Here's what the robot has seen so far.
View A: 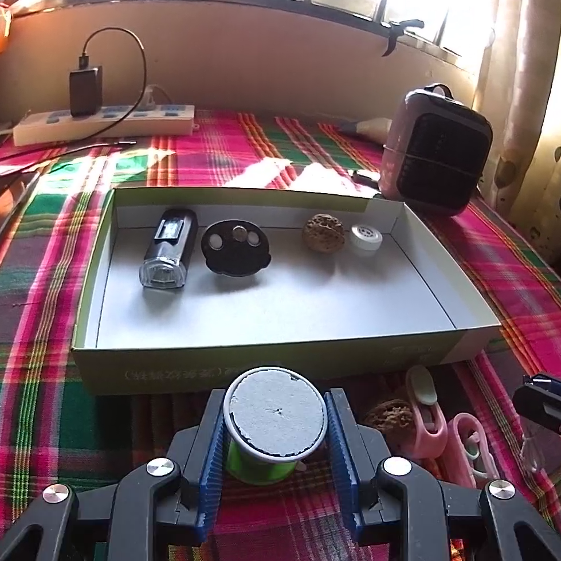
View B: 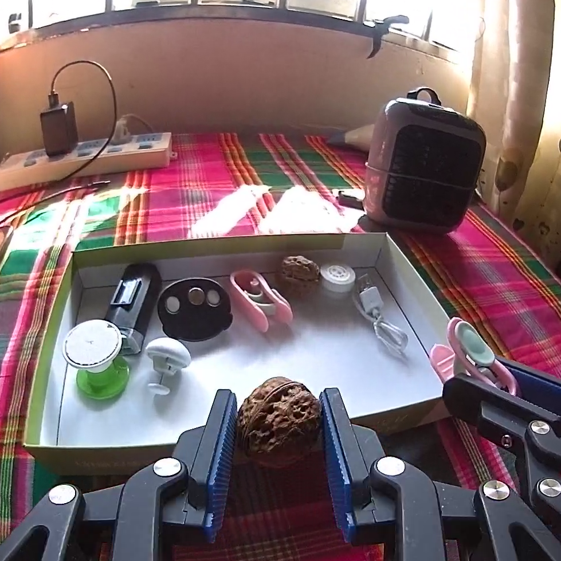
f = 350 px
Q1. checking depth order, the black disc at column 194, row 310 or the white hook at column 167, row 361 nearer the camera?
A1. The white hook.

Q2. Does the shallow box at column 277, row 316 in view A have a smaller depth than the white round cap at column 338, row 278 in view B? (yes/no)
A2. Yes.

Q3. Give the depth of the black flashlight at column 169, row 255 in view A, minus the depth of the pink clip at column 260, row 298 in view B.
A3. -3.4 centimetres.

